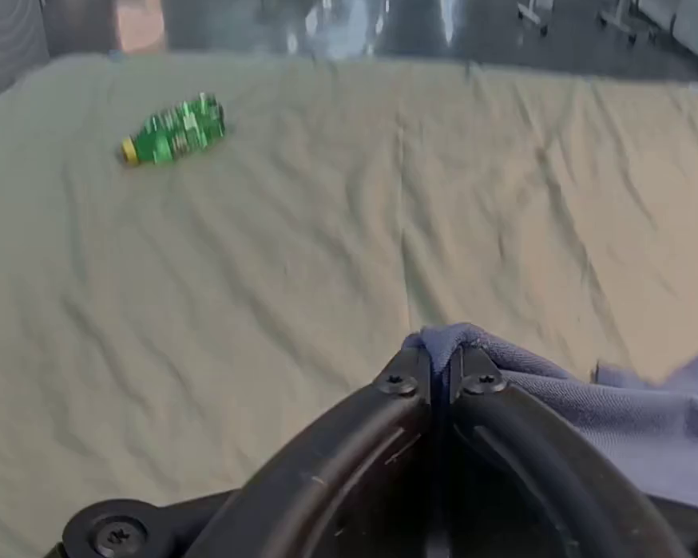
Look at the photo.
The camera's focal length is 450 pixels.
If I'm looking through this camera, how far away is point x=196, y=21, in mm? 2749 mm.
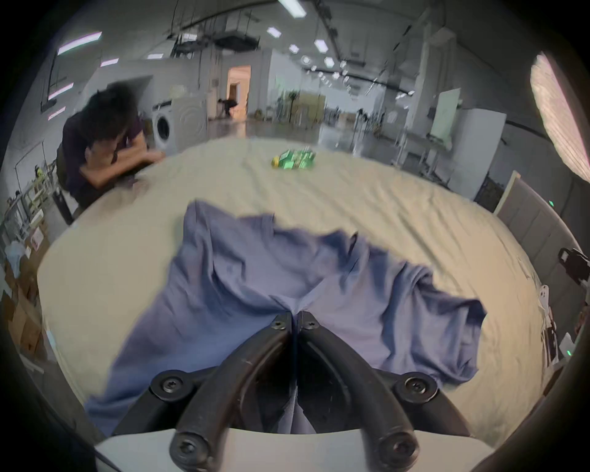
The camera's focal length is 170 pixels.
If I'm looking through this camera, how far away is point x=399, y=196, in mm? 490 mm.
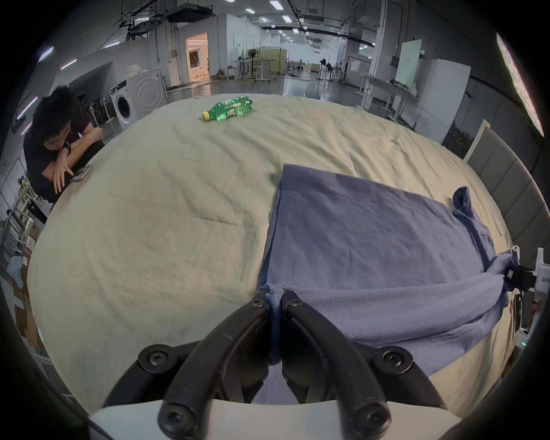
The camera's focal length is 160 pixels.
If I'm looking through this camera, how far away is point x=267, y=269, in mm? 156 mm.
